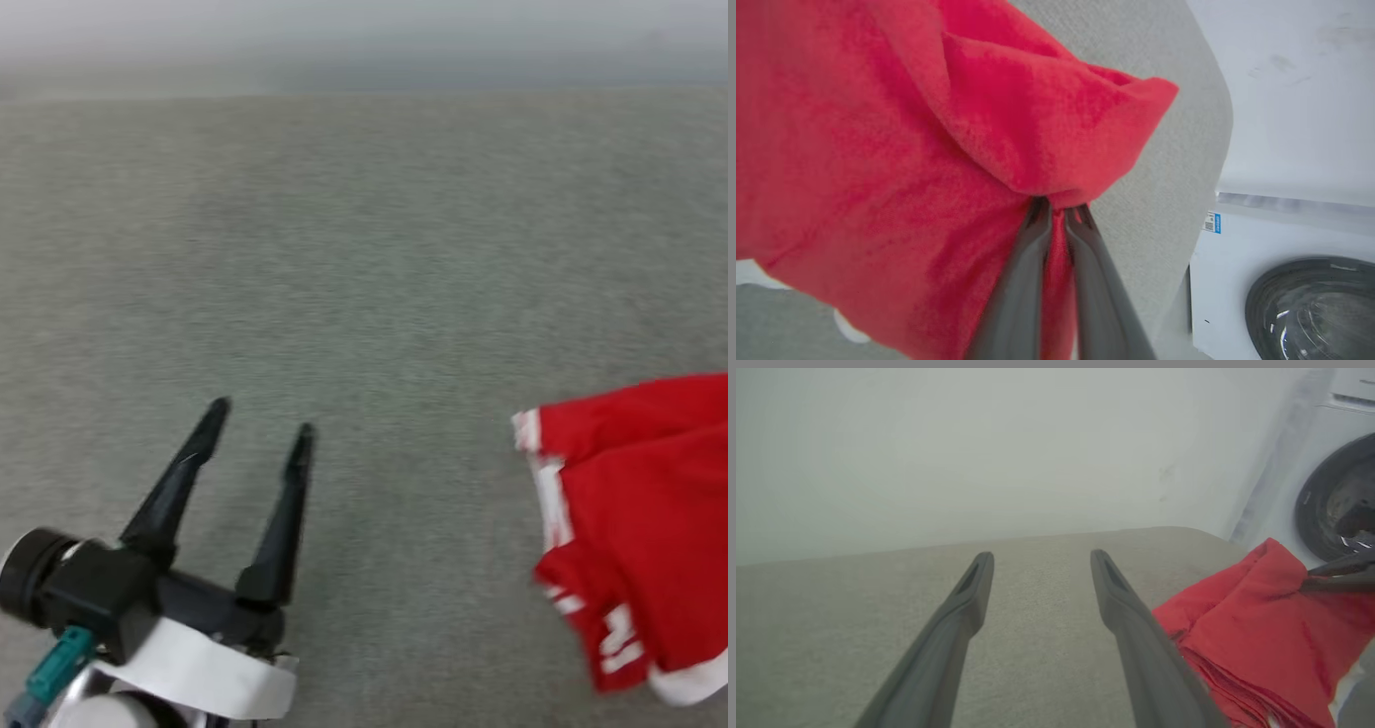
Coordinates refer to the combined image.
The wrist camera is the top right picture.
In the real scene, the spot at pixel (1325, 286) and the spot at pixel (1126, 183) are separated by 58 cm, point to point.
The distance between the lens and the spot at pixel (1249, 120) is 59 cm.
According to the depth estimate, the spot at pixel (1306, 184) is 65 cm from the camera.
